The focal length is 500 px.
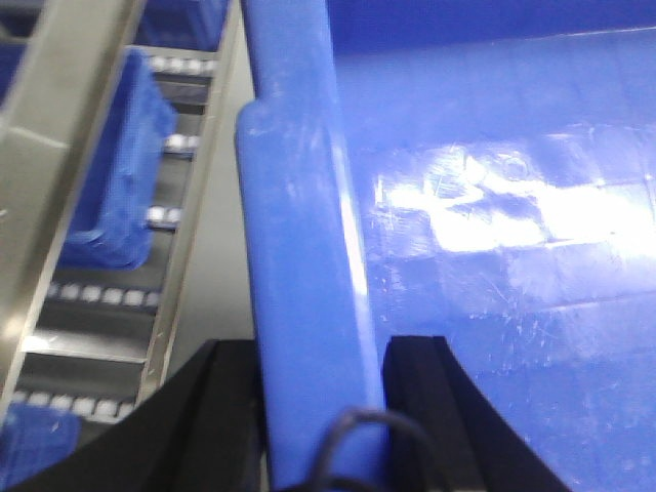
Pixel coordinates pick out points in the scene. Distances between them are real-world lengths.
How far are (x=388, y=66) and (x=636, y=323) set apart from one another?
191 millimetres

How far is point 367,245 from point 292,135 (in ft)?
0.553

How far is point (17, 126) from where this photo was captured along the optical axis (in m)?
0.321

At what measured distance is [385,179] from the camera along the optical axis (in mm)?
278

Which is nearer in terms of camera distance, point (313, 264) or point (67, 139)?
point (313, 264)

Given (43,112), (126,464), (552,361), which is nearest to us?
(126,464)

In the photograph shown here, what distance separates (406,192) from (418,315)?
2.60 inches

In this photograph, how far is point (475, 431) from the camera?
79mm

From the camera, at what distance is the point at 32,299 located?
34.5 cm

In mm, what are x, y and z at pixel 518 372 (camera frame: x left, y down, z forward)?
(-101, 74, 255)

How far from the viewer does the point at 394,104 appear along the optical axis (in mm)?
287

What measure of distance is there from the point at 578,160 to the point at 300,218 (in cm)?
24.2

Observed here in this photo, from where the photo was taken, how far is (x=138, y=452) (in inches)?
2.82

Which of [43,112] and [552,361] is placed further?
[43,112]

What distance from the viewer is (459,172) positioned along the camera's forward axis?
279 millimetres

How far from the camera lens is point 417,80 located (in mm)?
290

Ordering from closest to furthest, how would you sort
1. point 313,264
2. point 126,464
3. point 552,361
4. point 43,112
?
point 126,464
point 313,264
point 552,361
point 43,112

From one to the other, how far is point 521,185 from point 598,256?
0.055 metres

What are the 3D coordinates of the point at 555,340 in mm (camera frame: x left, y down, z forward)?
(-120, 59, 258)

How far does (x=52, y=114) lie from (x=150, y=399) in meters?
0.325

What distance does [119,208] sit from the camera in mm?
778

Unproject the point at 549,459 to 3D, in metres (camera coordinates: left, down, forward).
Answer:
(-0.112, 0.113, 0.246)

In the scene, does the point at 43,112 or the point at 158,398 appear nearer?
the point at 158,398
